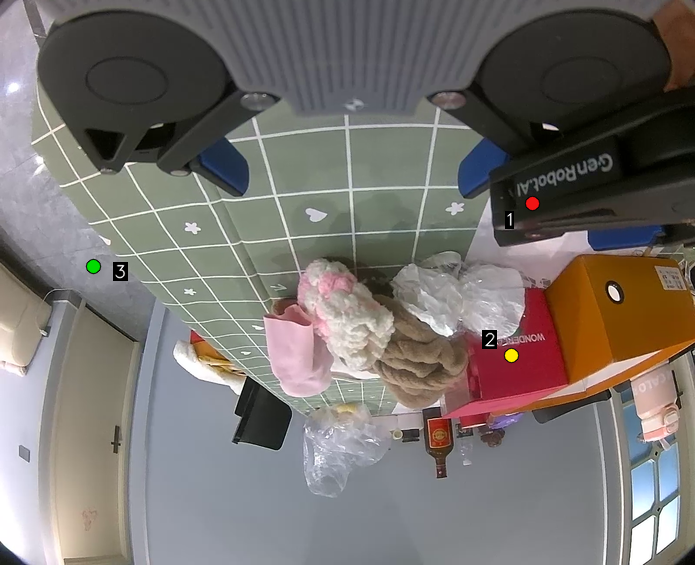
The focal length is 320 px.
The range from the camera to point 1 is 0.07 m.
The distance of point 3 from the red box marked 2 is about 2.09 m.
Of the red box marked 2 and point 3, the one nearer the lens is the red box marked 2.
